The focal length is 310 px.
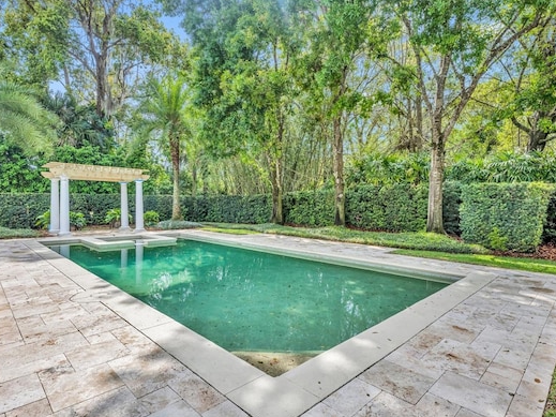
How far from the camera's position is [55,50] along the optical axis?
52.7 feet

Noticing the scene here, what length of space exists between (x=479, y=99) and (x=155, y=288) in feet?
51.8

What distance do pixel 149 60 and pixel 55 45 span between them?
19.1 ft

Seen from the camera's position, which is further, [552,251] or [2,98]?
[2,98]

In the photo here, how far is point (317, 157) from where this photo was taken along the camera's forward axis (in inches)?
623

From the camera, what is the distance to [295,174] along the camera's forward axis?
1647cm

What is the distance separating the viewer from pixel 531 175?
30.8ft

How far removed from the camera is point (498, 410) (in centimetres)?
208

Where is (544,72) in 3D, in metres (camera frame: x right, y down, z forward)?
(7.51, -3.84, 8.88)

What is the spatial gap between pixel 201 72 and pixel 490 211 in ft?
35.7

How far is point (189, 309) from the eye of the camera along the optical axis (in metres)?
4.62

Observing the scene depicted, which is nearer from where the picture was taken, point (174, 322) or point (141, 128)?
point (174, 322)

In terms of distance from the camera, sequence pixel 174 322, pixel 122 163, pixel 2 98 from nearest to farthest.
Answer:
pixel 174 322 < pixel 2 98 < pixel 122 163

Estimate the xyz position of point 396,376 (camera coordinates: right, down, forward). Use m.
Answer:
(0.92, 1.30, 2.45)

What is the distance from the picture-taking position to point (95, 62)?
19.2 meters

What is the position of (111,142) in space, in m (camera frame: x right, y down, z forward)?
(-10.53, -4.22, 19.28)

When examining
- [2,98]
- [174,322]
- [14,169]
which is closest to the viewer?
[174,322]

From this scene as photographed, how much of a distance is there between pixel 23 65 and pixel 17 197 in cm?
809

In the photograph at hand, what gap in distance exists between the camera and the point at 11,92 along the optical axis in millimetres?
10904

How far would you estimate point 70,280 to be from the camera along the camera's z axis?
17.1 ft

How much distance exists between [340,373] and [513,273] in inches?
204

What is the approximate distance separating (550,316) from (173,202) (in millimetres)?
17288

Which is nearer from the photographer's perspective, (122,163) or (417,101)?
(417,101)
